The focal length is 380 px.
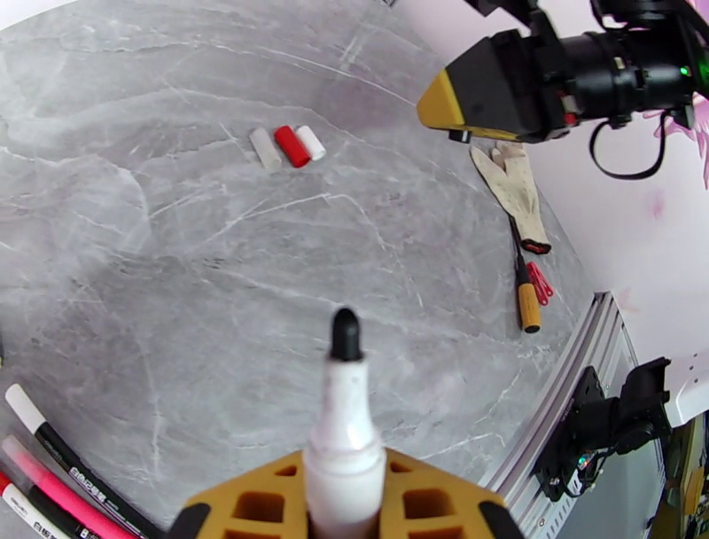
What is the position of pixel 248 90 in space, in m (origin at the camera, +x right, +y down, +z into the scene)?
(-0.096, -0.184, 0.319)

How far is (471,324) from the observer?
343mm

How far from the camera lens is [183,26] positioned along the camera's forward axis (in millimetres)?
311

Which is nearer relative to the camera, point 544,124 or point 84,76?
point 544,124

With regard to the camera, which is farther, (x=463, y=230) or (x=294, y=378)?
(x=463, y=230)

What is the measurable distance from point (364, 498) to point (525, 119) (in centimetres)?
19.7

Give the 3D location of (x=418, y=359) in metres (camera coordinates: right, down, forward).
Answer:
(0.059, 0.065, 0.301)

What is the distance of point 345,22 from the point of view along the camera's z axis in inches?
17.80

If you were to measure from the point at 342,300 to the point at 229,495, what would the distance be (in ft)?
0.737

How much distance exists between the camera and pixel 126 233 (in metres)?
0.224

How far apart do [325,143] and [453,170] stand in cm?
17.0

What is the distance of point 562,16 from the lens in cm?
39.8

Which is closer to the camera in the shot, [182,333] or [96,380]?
[96,380]

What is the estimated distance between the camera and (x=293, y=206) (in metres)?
0.296

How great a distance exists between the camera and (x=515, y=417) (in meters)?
0.332

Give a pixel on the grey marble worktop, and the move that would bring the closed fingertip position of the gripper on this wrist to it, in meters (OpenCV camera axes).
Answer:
[177, 310], offset (-0.113, -0.028, 0.136)

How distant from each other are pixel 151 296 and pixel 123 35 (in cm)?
30.1

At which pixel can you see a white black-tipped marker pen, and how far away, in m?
(345, 425), 0.061 m

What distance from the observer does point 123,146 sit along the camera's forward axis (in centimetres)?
24.1
